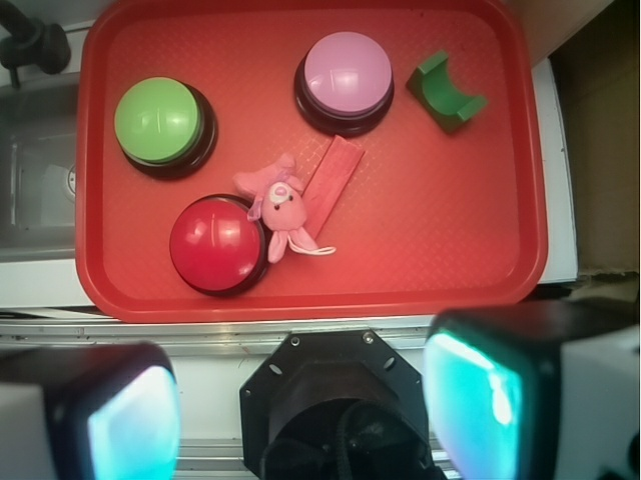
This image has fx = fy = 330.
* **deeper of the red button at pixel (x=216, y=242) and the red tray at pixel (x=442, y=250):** The red tray
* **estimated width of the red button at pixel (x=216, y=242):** 3 inches
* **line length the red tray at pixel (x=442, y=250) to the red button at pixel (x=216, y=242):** 8 inches
